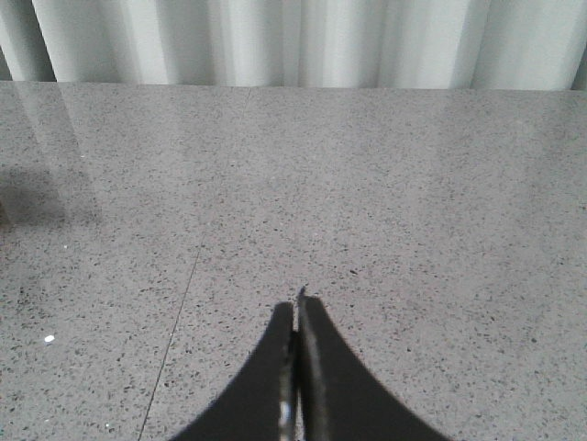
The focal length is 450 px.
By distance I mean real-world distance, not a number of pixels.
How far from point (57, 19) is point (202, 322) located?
50.0cm

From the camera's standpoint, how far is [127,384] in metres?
0.270

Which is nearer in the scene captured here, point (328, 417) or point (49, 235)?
point (328, 417)

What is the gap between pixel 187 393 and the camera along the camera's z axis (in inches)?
10.46

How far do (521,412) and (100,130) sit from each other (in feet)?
1.604

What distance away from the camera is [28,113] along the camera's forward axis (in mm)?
564

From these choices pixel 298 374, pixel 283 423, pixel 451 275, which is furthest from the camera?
pixel 451 275

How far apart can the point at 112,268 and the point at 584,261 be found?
0.364m

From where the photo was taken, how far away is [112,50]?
0.639 meters

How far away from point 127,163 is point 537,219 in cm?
39.4

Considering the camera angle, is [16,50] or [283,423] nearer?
[283,423]

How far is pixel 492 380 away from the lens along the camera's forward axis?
0.272 meters

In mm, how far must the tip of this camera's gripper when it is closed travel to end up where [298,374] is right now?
25

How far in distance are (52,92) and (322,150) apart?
15.29 inches

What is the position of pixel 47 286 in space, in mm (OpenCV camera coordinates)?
(-178, 56, 333)

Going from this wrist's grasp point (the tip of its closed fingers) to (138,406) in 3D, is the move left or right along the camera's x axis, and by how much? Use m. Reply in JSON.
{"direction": "left", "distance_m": 0.089}

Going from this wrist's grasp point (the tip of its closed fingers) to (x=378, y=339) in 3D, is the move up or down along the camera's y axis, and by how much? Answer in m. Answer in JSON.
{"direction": "down", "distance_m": 0.052}

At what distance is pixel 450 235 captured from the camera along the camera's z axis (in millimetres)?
377

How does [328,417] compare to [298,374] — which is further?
[298,374]

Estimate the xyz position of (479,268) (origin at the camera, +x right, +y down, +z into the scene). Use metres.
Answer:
(0.144, 0.045, 0.346)

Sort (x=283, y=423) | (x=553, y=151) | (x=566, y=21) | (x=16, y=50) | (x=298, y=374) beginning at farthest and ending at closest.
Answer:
1. (x=16, y=50)
2. (x=566, y=21)
3. (x=553, y=151)
4. (x=298, y=374)
5. (x=283, y=423)

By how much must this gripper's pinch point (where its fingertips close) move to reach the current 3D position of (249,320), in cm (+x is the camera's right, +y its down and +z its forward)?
(-3.1, 4.3, 19.0)

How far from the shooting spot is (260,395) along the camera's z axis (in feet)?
0.240

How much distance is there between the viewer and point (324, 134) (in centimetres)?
52.0

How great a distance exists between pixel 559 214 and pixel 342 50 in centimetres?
34.0

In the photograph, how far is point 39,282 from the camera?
337mm

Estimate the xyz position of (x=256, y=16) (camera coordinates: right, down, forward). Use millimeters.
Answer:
(-44, -246, 581)
